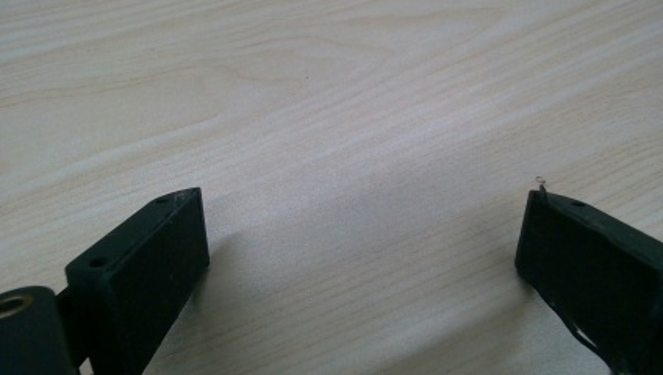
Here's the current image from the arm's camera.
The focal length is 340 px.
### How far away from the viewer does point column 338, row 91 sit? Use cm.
12.8 centimetres

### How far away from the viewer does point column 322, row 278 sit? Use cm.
9.8 centimetres

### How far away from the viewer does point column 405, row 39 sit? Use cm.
14.0 centimetres

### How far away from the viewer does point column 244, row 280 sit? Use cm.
9.9 centimetres

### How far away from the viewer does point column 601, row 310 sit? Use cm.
6.7 centimetres

